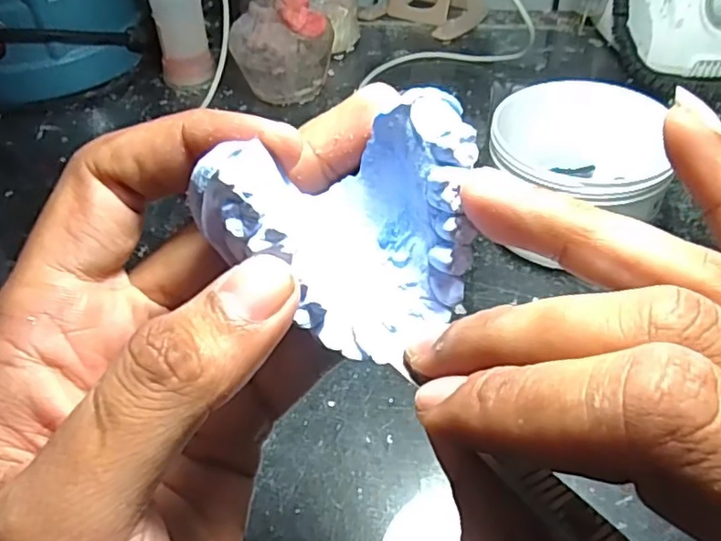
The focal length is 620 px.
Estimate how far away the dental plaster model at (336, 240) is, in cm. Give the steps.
Opposite edges: (197, 226), (472, 228)
Real size ≈ 6.5 cm
Apparent size = √((472 - 197)² + (228 - 226)²) = 275 px
Depth = focal length · real size / apparent size = 620 · 6.5 / 275 = 14.7 cm
